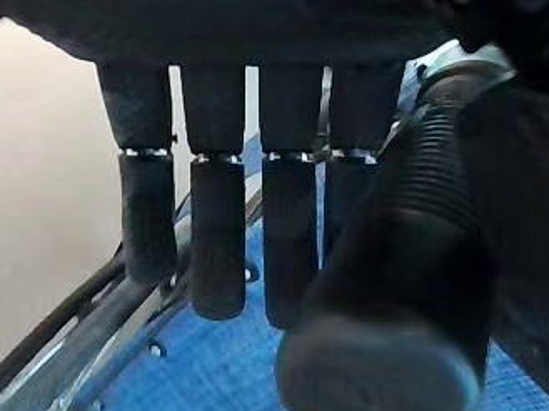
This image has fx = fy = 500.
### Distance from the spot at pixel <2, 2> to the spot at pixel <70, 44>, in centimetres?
1.3

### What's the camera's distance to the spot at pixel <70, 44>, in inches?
2.9

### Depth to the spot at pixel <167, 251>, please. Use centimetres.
13.6

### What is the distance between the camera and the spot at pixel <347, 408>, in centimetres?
6.6

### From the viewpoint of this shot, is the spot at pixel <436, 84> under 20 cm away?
Yes.

